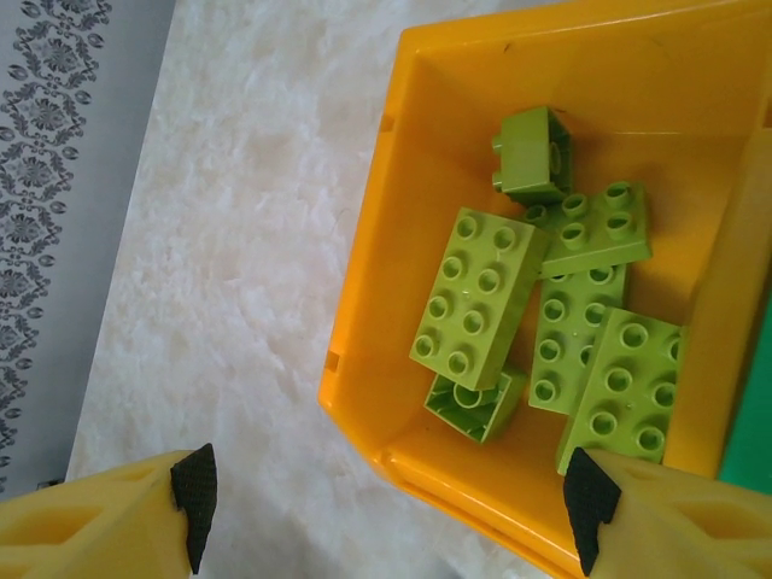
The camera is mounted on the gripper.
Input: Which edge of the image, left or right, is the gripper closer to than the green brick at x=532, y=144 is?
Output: left
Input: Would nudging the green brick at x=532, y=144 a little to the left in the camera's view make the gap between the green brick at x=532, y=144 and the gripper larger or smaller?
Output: smaller
